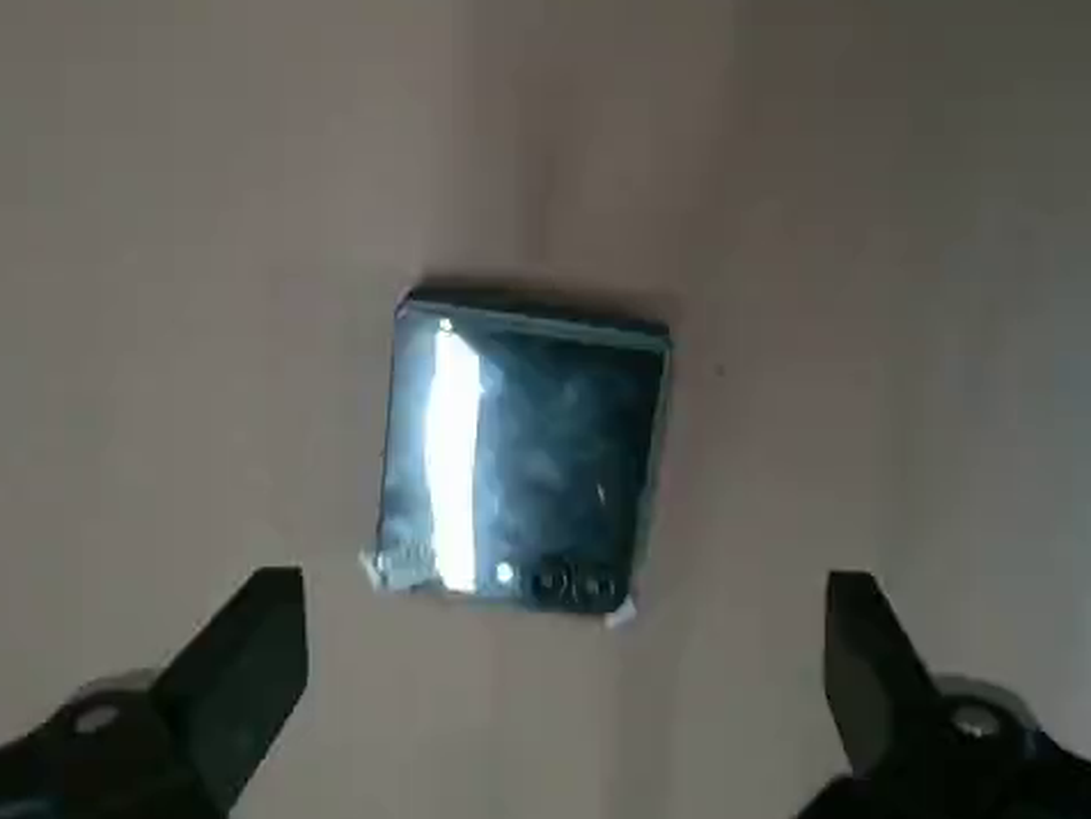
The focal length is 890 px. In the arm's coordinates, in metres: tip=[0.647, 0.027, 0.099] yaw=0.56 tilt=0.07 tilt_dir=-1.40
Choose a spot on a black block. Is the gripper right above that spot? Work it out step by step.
Black block: at (523, 453)
Spot straight below the gripper: (600, 423)
Gap right in the picture: about -0.021 m
Gap up in the picture: about -0.009 m
Picture right, in the arm's axes = (cos(yaw), sin(yaw)) = (cos(0.56), sin(0.56)) = (0.847, 0.531)
Picture up, in the arm's axes = (-sin(yaw), cos(yaw)) = (-0.531, 0.847)
Move = gap right * picture right + gap up * picture up = -0.021 * (0.847, 0.531) + (-0.009) * (-0.531, 0.847) = (-0.013, -0.019) m
Goal = tip + move = (0.647, 0.027) + (-0.013, -0.019) = (0.634, 0.008) m
Length of the move = sqrt((-0.013)^2 + (-0.019)^2) = 0.023 m
Lined up (within 0.02 m)? 0.023 >= 0.02, so no
